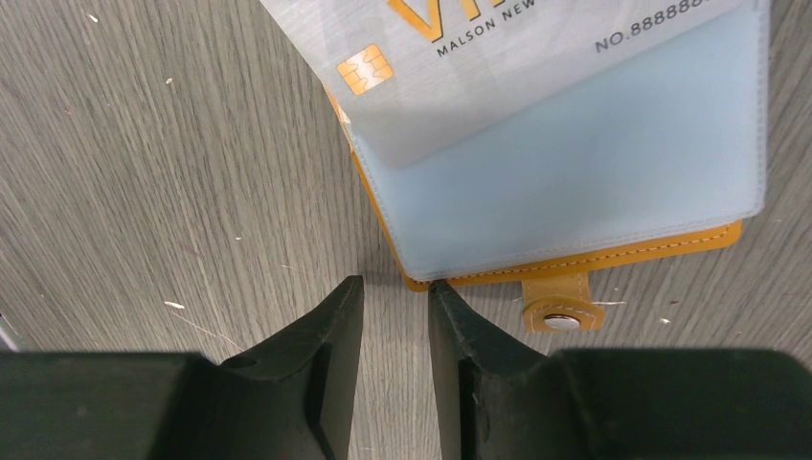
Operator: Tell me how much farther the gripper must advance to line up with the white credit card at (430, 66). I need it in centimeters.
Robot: 1.0 cm.
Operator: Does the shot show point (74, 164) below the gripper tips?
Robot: No.
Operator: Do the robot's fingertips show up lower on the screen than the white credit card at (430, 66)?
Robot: Yes.
